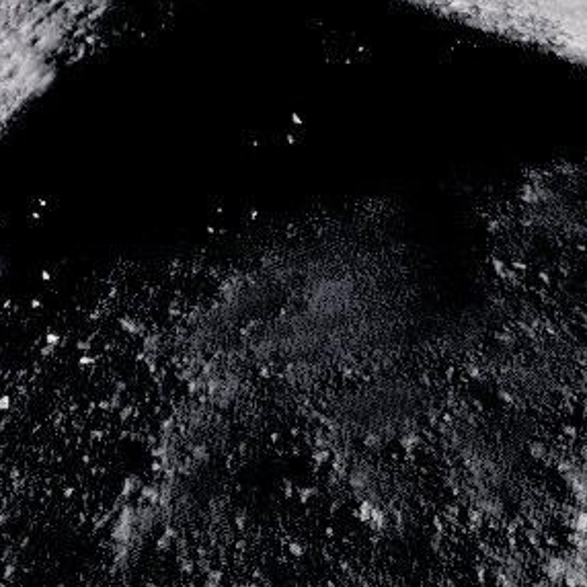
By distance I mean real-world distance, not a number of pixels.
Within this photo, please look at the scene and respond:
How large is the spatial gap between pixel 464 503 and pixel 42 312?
108 inches

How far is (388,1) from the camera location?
615 centimetres

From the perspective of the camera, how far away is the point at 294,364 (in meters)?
2.81

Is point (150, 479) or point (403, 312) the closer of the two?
point (150, 479)

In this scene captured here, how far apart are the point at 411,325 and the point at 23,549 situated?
1677mm

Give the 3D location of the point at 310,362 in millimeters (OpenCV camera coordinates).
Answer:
(71, 270, 2791)

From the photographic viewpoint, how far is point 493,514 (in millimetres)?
2009

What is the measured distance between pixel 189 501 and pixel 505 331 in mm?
1326

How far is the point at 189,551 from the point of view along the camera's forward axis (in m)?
2.24

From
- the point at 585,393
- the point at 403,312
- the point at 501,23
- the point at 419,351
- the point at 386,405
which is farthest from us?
the point at 501,23

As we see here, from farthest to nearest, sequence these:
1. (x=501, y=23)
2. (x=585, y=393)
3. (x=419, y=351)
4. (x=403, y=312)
(x=501, y=23) > (x=403, y=312) > (x=419, y=351) > (x=585, y=393)

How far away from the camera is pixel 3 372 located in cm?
349

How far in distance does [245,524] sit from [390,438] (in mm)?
562

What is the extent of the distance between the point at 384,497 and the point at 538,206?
1.72m

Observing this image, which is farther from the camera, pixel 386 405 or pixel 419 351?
pixel 419 351

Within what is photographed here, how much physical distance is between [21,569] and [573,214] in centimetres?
267

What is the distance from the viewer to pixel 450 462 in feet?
7.19

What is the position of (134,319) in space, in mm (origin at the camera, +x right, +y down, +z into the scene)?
(-842, 117, 3508)

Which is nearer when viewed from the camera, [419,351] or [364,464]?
[364,464]

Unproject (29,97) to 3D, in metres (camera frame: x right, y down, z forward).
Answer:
(-3.08, -2.31, 7.42)

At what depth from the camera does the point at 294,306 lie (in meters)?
3.14

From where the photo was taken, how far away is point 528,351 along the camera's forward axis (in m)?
2.46

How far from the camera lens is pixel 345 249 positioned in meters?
3.41
